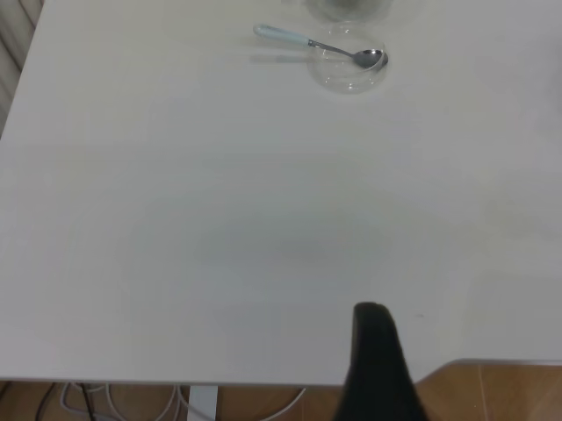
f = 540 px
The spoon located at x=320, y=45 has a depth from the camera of 59.7 cm.
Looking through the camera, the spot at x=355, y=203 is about 51.0 cm away.
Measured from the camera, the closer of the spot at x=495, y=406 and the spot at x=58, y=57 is the spot at x=58, y=57.
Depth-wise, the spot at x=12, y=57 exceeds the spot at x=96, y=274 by 19.4 cm.
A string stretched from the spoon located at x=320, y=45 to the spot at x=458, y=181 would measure 21.6 cm.
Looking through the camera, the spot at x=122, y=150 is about 54.2 cm away.
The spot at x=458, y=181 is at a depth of 51.9 cm.
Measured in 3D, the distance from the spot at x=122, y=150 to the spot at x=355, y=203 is 23.8 cm.
